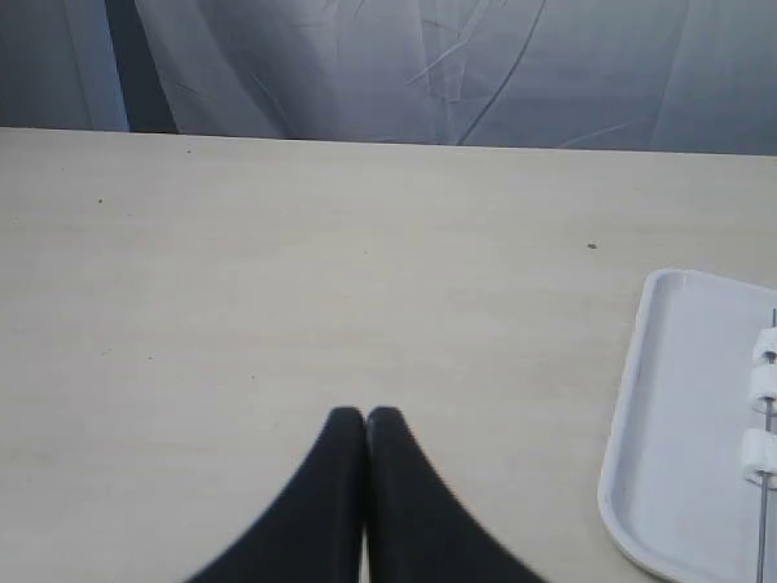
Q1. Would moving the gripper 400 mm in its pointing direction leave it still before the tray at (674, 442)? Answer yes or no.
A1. no

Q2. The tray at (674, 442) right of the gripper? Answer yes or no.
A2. yes

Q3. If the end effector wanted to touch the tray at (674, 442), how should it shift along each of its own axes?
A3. 164 mm to the right, 127 mm down, 188 mm forward

